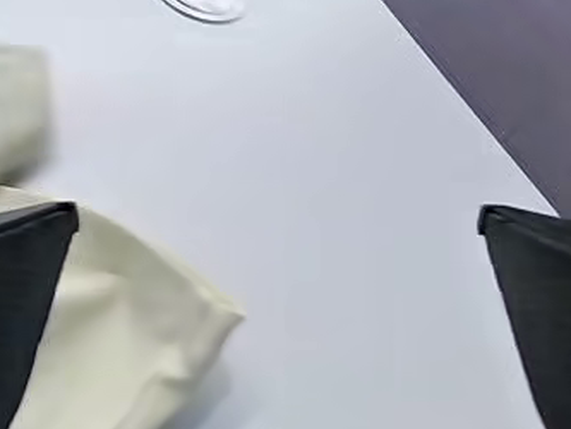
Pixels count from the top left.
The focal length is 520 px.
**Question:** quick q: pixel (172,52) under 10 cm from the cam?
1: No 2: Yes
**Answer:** 1

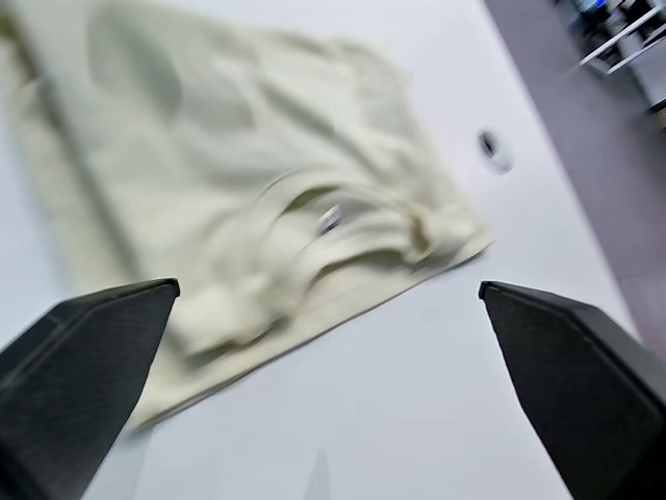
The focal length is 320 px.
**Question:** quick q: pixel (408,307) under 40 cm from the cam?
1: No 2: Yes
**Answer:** 2

